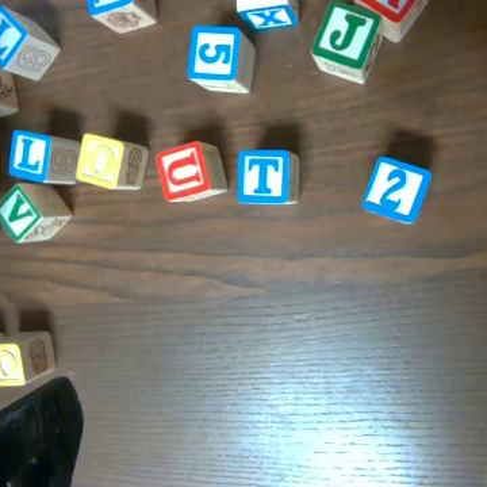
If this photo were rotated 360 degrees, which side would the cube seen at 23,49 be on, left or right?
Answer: Left.
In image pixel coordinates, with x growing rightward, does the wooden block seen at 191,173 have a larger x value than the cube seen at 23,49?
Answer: Yes.
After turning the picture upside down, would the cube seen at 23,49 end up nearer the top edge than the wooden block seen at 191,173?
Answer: No.
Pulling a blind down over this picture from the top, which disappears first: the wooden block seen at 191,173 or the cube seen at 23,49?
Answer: The cube.
